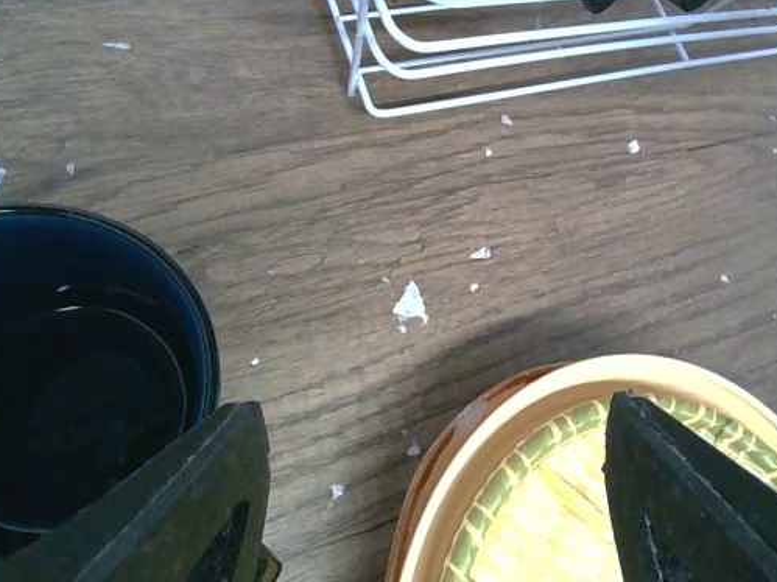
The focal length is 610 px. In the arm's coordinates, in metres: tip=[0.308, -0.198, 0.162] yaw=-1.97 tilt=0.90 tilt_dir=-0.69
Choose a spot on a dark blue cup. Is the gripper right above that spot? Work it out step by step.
Dark blue cup: at (75, 357)
Spot straight below the gripper: (300, 462)
Offset right in the image ≈ -0.081 m
Offset up in the image ≈ 0.032 m
Image right, in the arm's axes = (cos(yaw), sin(yaw)) = (cos(-1.97), sin(-1.97)) = (-0.389, -0.921)
Image up, in the arm's axes = (-sin(yaw), cos(yaw)) = (0.921, -0.389)
Move = offset right * image right + offset up * image up = -0.081 * (-0.389, -0.921) + 0.032 * (0.921, -0.389) = (0.061, 0.062) m
Target = tip + move = (0.308, -0.198) + (0.061, 0.062) = (0.369, -0.136) m
Length of the move = sqrt(0.061^2 + 0.062^2) = 0.087 m
Lined up (within 0.02 m)? 0.087 >= 0.02, so no
